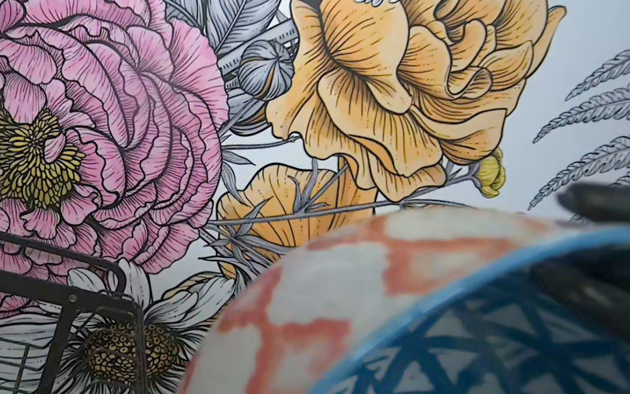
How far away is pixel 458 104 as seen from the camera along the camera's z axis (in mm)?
492

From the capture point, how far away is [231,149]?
0.428m

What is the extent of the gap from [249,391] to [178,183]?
1.242ft

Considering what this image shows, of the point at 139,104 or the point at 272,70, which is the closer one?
the point at 139,104

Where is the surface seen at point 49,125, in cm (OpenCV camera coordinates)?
(-23.8, -6.2, 36.0)

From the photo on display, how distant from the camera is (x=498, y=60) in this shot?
48.9 centimetres

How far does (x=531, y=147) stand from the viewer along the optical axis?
1.747ft

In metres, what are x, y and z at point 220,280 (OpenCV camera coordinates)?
(-0.101, 0.082, 0.470)

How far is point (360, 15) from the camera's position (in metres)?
0.430

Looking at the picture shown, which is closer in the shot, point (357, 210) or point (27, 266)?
point (27, 266)

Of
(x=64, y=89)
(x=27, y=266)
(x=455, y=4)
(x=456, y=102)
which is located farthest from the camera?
(x=456, y=102)

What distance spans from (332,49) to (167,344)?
330 millimetres

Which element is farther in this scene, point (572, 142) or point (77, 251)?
point (572, 142)

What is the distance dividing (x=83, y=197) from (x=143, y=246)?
0.076 m

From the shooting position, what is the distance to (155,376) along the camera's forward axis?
486 millimetres

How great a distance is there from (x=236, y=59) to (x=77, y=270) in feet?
0.823

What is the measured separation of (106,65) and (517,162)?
1.350 feet

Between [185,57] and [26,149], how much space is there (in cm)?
16.7

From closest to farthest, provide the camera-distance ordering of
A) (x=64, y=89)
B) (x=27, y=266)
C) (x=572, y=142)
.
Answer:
(x=64, y=89) < (x=27, y=266) < (x=572, y=142)

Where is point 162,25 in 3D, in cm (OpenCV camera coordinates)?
(-13.1, -14.1, 37.1)

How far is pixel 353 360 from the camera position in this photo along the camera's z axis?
60 millimetres

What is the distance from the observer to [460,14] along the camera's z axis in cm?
46.2

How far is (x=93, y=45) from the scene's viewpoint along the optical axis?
35.4 centimetres
